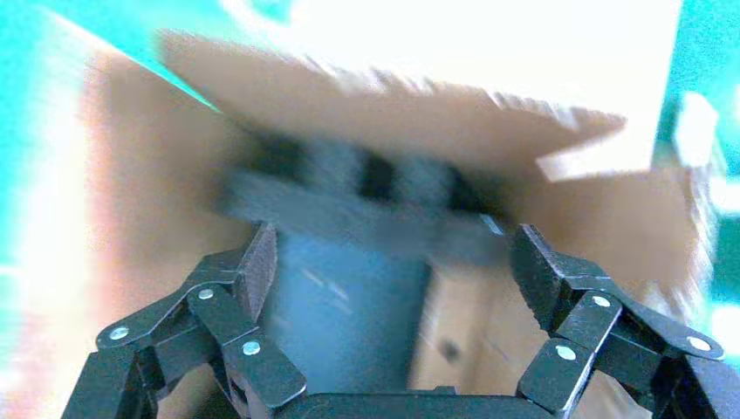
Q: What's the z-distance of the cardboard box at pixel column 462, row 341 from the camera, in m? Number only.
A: 0.390
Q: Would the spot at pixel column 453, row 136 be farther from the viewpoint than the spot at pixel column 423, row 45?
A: No.
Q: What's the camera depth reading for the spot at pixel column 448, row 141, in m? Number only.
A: 0.268
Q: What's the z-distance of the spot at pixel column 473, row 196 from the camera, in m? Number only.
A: 0.324
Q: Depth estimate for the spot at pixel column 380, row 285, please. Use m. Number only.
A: 0.402
